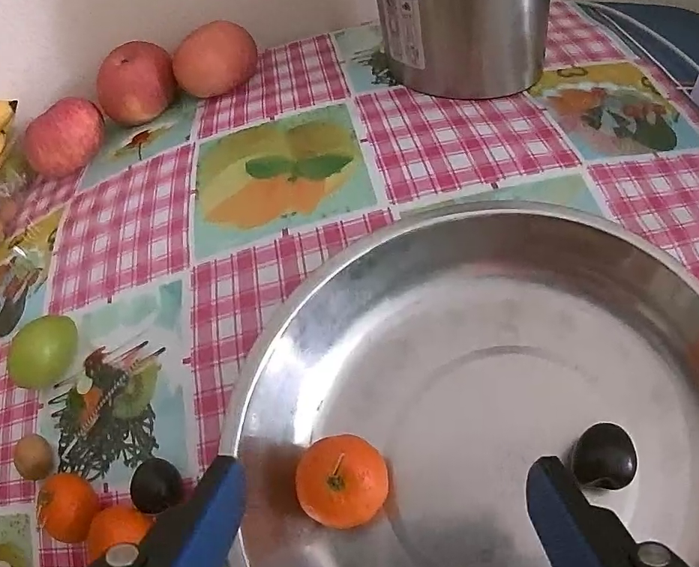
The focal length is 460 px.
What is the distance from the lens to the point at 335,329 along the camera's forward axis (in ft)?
0.691

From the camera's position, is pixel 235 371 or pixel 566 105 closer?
pixel 235 371

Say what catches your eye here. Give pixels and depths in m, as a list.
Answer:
- tangerine (343, 482): 0.160 m
- dark plum (605, 455): 0.151 m

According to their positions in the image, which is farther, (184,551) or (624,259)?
(624,259)

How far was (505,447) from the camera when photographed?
181 millimetres

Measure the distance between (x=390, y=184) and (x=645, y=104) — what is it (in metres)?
0.216

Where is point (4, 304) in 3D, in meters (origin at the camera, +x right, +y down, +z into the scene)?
(-0.283, 0.006, 0.299)

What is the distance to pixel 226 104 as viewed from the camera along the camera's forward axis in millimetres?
366

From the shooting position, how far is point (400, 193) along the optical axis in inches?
10.51

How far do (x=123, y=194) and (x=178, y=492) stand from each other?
0.775ft

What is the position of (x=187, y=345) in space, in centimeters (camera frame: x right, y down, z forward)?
(-8.9, 3.2, 24.1)

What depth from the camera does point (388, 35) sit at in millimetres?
307

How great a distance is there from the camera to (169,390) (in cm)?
22.9

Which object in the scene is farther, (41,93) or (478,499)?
(41,93)

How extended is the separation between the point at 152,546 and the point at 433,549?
0.134 meters

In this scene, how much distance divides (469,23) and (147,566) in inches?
12.57

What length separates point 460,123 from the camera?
29.3 centimetres

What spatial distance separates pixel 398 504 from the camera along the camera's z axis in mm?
177
